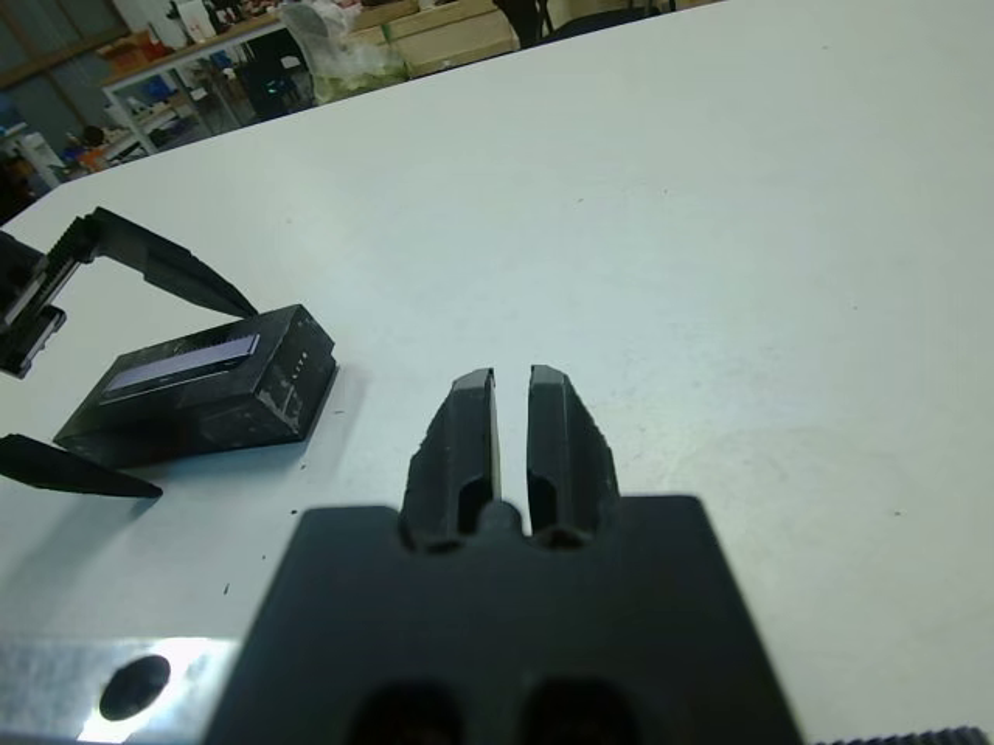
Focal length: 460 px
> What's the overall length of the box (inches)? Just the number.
4.6
